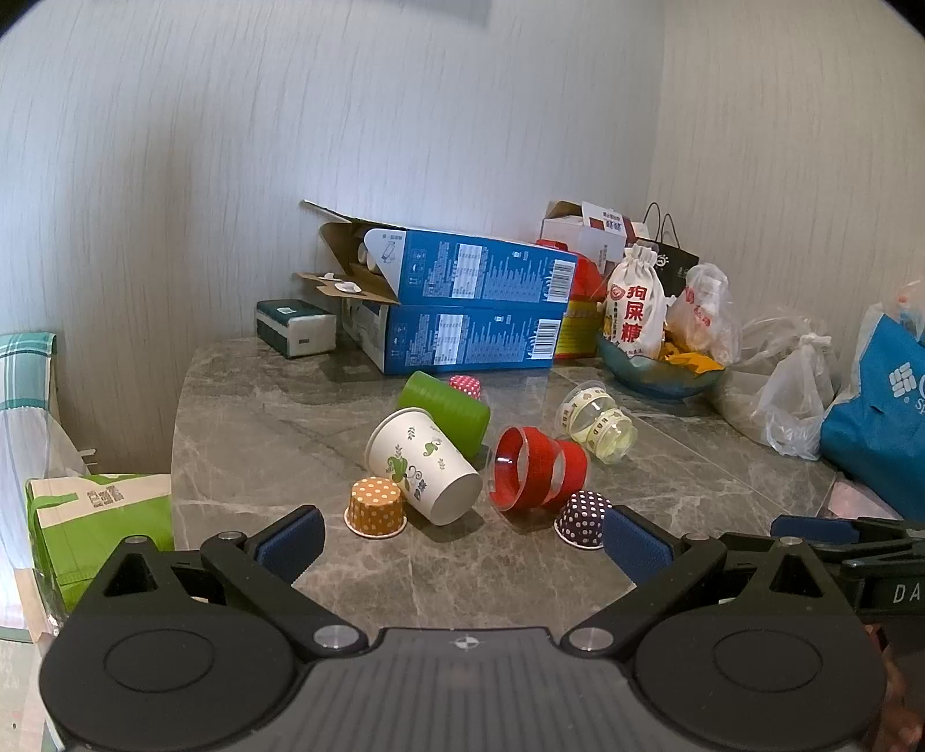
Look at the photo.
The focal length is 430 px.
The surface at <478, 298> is 11.5cm above the table.
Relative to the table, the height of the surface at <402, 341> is 5.0cm.
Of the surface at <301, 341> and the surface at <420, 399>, the surface at <301, 341> is lower.
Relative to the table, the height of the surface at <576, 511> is 2.7cm.
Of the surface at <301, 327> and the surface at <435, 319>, the surface at <435, 319> is higher.
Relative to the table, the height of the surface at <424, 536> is 0.0cm.
